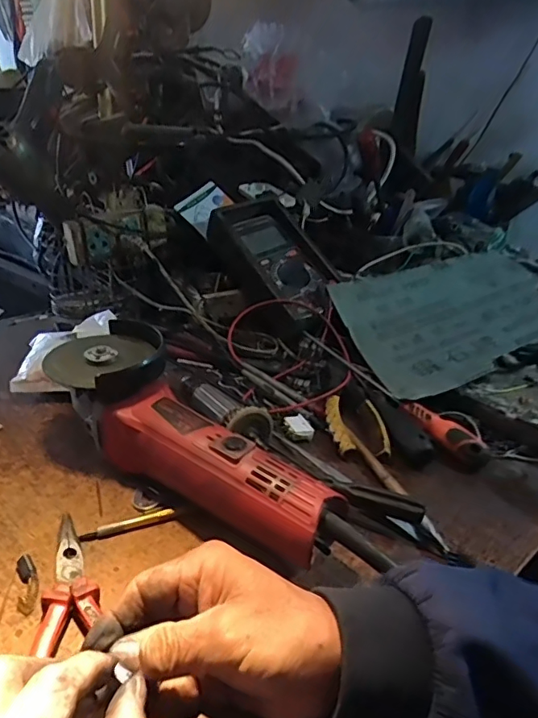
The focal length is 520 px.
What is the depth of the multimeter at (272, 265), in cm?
67.5
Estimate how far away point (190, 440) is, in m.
0.37
